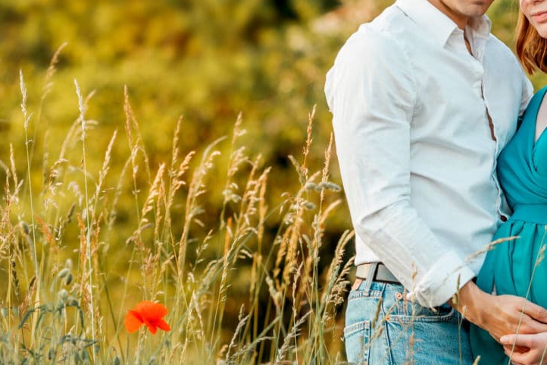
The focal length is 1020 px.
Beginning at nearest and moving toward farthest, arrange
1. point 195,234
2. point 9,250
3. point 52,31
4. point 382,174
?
point 382,174 → point 9,250 → point 195,234 → point 52,31

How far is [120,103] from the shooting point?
9589 mm

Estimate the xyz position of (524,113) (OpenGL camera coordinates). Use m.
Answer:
(0.67, 0.18, -2.67)

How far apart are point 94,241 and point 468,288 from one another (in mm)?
1034

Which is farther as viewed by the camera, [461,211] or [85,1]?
[85,1]

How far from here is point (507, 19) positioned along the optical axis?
6.05 m

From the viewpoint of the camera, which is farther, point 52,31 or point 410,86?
point 52,31

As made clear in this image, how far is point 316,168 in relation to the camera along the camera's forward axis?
8.03 metres

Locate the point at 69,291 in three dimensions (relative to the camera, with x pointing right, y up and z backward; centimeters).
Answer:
(-50, -27, -257)

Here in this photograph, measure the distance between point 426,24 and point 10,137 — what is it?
29.1ft

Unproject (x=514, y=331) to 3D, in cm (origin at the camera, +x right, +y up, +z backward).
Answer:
(54, -33, -224)

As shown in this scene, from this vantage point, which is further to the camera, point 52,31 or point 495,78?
point 52,31

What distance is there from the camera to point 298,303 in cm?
299

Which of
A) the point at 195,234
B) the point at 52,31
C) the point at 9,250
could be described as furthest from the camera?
the point at 52,31

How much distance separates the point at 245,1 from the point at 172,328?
9.47 meters

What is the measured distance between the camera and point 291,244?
2.70m

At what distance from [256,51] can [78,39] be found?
3448mm

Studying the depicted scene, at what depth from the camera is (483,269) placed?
7.79 ft

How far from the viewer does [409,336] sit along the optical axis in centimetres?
235

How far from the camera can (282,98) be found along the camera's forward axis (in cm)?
846

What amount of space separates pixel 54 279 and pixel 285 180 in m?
6.29

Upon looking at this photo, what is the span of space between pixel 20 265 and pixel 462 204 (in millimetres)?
1243

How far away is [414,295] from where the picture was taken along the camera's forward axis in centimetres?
228
